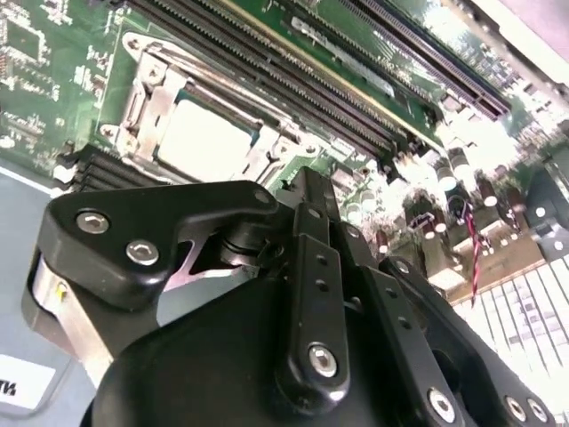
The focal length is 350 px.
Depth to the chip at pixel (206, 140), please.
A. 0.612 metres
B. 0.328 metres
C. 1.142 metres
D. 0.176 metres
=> D
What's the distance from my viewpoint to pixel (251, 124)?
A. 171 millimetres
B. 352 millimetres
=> A
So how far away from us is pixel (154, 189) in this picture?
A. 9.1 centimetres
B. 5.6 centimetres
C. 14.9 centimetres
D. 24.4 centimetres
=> A
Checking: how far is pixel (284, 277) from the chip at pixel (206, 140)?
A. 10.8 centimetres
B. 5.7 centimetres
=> A
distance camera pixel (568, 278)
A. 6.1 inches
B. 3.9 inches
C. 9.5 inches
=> C
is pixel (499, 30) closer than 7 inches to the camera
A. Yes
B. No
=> A
